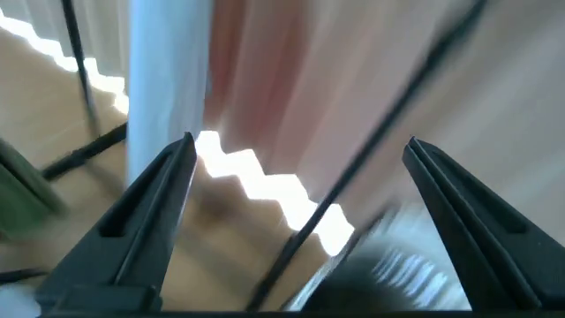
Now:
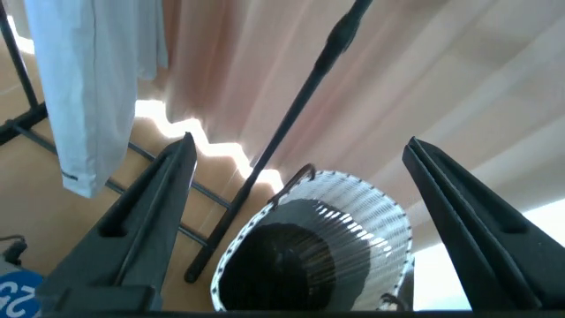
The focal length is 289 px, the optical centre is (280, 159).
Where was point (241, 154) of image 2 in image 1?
[299, 187]
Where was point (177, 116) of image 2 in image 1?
[232, 146]
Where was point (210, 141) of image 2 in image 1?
[265, 172]
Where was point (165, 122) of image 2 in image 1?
[220, 152]
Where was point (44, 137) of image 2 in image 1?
[102, 171]
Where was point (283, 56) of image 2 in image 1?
[350, 73]
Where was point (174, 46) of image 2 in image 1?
[232, 72]
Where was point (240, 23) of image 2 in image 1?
[302, 40]
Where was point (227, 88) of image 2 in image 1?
[285, 114]
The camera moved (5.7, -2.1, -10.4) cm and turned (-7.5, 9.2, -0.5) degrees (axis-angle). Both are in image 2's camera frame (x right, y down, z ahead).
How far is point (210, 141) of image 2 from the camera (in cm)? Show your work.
In image 1: (265, 172)
Lens distortion: small
Corrected for the turn = (265, 172) rotated by (7.5, -9.2, 0.5) degrees = (218, 134)
Parallax in x = 218 − 210 = 8 px, too small to triangulate
Depth ≈ 113.9 cm
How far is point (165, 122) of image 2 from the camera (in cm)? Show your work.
In image 1: (220, 152)
Lens distortion: small
Corrected for the turn = (220, 152) rotated by (7.5, -9.2, 0.5) degrees = (169, 112)
Parallax in y = 112 − 122 = -10 px
Pixels from centre = 112 − 159 = -47 px
Depth = (focal length × move down − pixels from centre × move ahead) ÷ parallax = (289 × (-2.1) − (-47) × (-10.4)) ÷ (-10) = (-606.9 − 488.8) ÷ (-10) = -1095.7 ÷ (-10) = 109.6 cm
